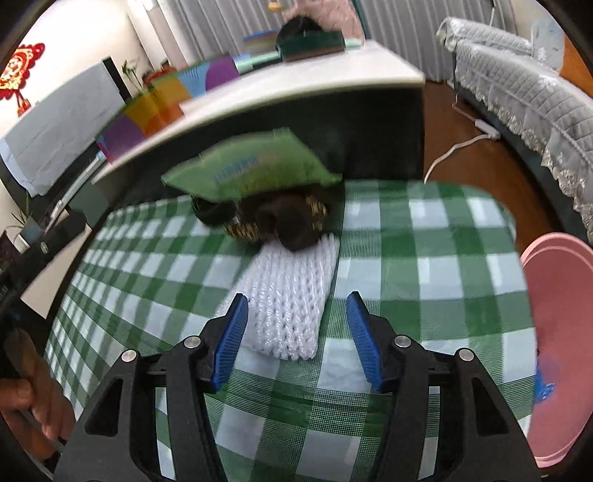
Point (133, 158) closer than point (268, 362)?
(A) No (B) Yes
(A)

Which one is deeper in the image, point (268, 99) or point (149, 304)?
(A) point (268, 99) (B) point (149, 304)
(B)

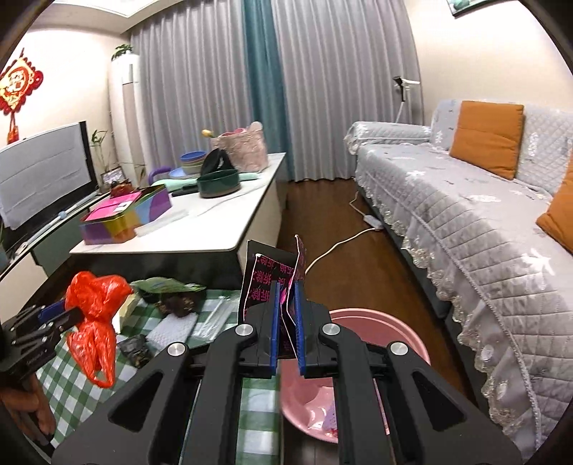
Point (381, 314) closer than point (372, 129)?
(A) Yes (B) No
(A)

Which one is deeper in the image, point (170, 258) or point (447, 228)?
(A) point (170, 258) (B) point (447, 228)
(B)

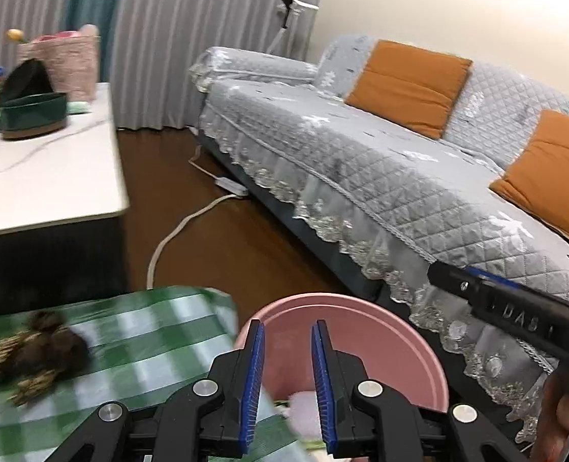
Point (181, 0) closer than point (318, 2)?
(A) No (B) Yes
(B)

Which one is deeper in the image, point (305, 145) or point (231, 310)?
(A) point (305, 145) (B) point (231, 310)
(A)

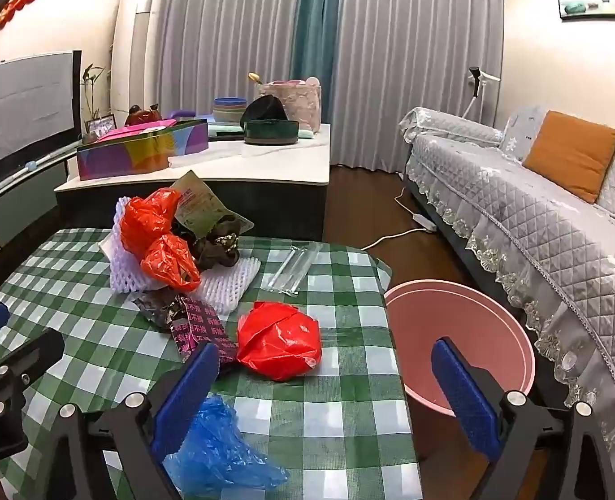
Point (284, 383) closer than point (329, 306)?
(A) No (B) Yes
(B)

Which one is deeper in the image, point (421, 150) or point (347, 135)?
(A) point (347, 135) (B) point (421, 150)
(A)

